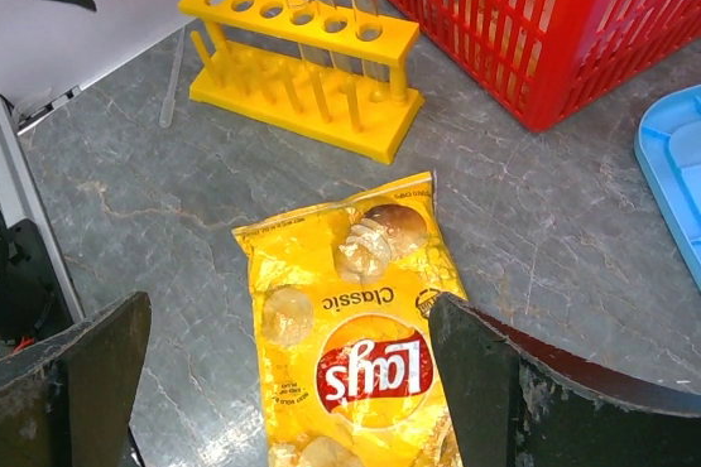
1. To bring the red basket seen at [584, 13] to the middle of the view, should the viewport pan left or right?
Right.
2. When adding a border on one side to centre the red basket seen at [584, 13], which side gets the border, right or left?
Right.
